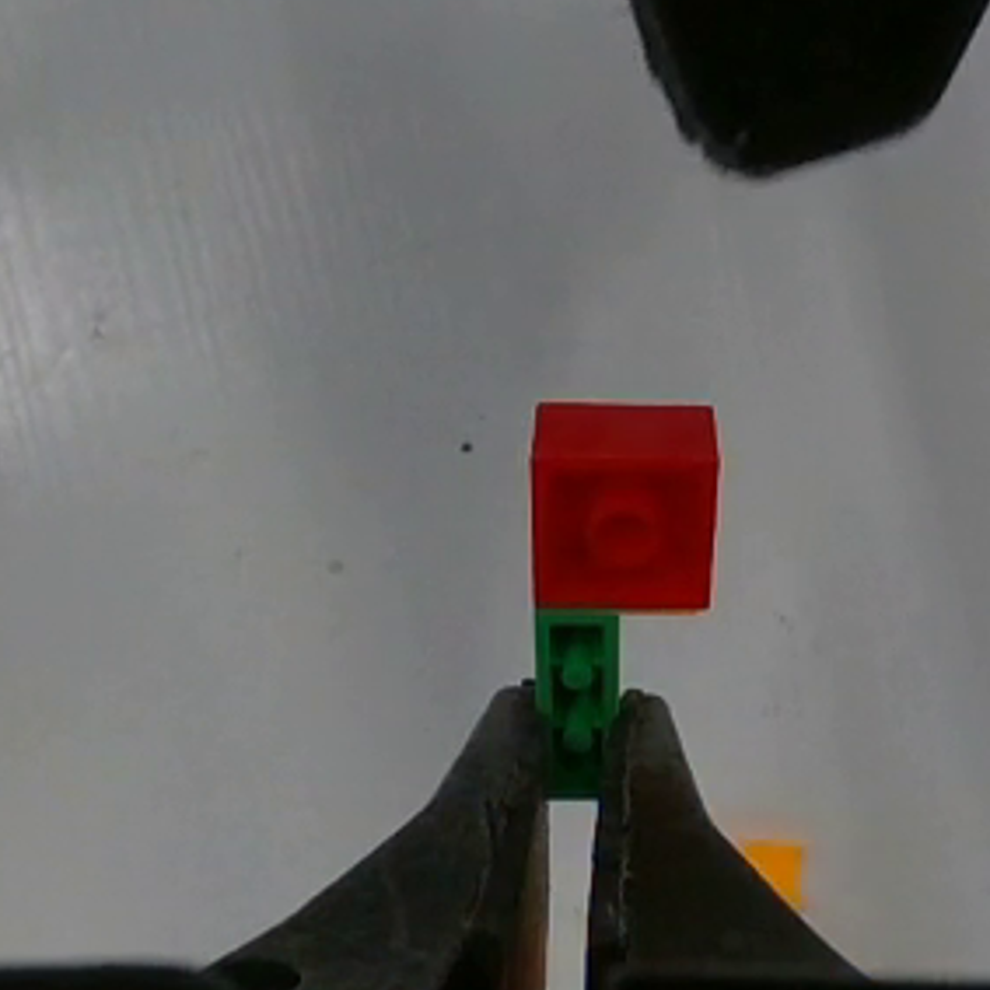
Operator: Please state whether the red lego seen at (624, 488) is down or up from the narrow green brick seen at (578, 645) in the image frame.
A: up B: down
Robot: A
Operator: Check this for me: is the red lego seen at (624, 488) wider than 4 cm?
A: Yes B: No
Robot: B
